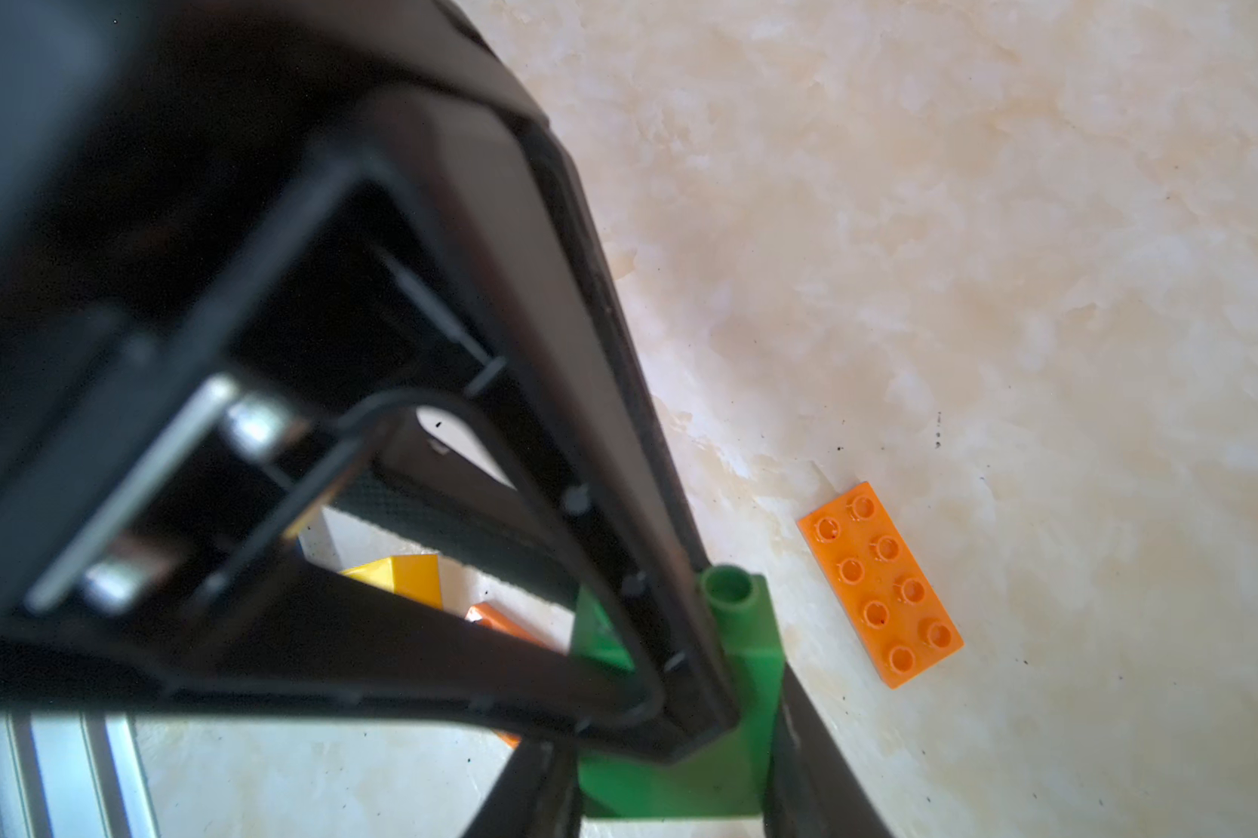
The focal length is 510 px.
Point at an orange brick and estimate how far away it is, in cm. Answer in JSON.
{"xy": [898, 615], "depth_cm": 19.0}
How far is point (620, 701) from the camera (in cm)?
6.9
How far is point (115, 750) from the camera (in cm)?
21.3
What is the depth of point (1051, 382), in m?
0.217
